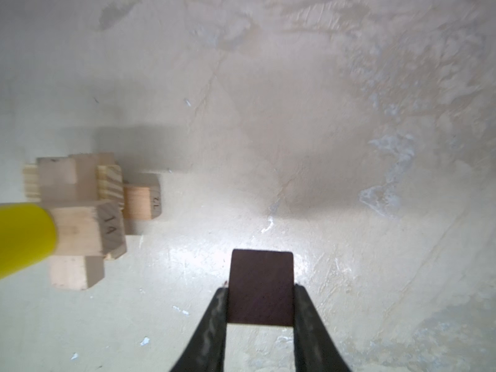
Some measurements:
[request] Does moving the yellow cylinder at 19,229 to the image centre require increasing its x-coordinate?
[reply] Yes.
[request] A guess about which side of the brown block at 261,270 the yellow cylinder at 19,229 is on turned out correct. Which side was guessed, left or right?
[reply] Left.
